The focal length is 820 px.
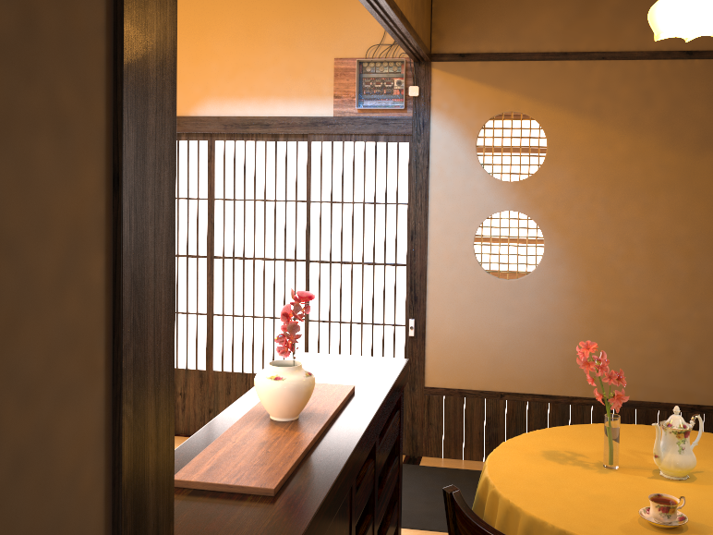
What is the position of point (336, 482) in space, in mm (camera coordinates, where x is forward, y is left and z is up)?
(2129, 51, -547)

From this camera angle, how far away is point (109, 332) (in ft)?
3.76

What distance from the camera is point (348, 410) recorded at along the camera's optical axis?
2730 mm

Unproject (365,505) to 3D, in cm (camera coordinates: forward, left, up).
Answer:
(285, -3, -81)

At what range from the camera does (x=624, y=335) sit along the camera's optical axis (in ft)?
16.0

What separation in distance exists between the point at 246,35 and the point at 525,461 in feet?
10.7

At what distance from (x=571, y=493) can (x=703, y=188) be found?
260 cm

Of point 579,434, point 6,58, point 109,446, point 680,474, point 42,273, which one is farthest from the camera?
point 579,434

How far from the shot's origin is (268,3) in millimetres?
5072

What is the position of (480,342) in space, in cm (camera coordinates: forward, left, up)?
(504, -76, -45)

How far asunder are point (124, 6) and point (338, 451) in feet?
5.02

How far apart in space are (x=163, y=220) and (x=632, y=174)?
4015 millimetres

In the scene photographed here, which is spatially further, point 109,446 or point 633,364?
point 633,364

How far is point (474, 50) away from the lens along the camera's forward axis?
191 inches

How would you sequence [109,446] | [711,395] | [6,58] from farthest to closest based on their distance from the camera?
[711,395] > [109,446] > [6,58]

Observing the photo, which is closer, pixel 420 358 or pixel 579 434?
pixel 579 434

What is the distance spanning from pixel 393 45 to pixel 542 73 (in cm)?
91

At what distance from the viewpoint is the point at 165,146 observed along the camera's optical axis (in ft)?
4.13

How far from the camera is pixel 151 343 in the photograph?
125 centimetres

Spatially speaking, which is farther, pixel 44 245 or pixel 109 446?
pixel 109 446

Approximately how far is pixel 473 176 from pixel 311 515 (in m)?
3.33

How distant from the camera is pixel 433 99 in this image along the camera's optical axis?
16.2ft

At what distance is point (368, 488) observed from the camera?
108 inches
